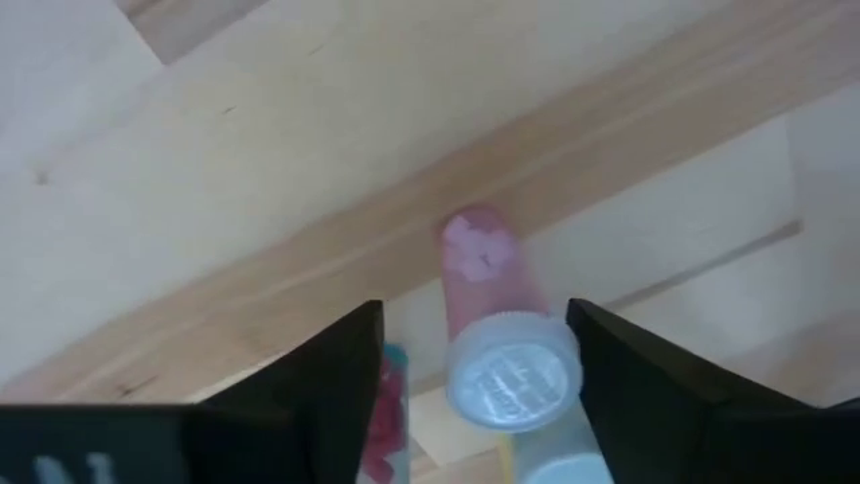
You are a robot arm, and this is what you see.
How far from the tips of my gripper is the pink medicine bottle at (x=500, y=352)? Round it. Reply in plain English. The gap from the gripper tips to the pink medicine bottle at (x=500, y=352) is around 3 cm.
